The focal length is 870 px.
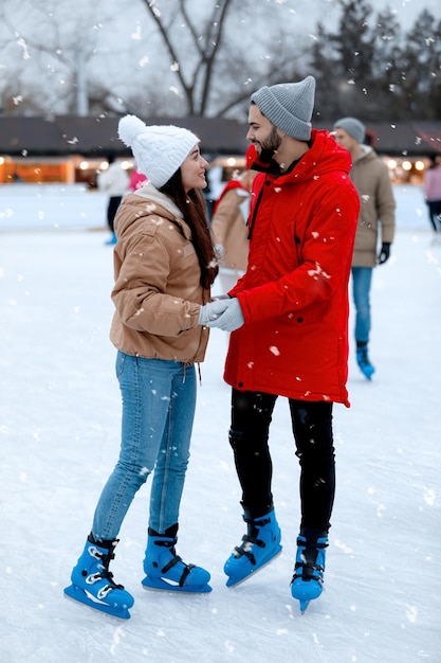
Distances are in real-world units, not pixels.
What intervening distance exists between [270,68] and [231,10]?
12.3 feet

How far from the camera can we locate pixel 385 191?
571 cm

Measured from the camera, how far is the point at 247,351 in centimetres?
282

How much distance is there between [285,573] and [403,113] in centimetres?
5267

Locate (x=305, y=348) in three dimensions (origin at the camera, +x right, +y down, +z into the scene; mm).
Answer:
(268, 55, 2738)

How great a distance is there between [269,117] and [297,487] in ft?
6.01

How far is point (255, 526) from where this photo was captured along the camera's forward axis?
3.03m

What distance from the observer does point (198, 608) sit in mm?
2805

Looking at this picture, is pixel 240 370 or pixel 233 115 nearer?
pixel 240 370

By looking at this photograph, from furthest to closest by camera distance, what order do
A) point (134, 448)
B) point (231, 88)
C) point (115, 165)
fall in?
point (231, 88), point (115, 165), point (134, 448)

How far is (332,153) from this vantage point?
8.95 feet

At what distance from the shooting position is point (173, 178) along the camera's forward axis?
8.64 ft

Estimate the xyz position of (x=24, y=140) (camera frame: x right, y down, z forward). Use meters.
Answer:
(-9.21, -8.98, 40.72)

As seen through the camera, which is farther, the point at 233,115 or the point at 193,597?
the point at 233,115

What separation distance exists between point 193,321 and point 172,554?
88cm

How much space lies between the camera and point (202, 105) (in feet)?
127

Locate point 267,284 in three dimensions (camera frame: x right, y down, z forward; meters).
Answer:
(0.14, -0.14, 2.65)

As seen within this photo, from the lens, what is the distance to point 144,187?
8.70 feet

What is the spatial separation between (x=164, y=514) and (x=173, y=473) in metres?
0.14

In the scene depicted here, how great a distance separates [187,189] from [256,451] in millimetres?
918

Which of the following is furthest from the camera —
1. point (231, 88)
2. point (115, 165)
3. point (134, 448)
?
point (231, 88)

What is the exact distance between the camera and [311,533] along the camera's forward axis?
2.88 metres
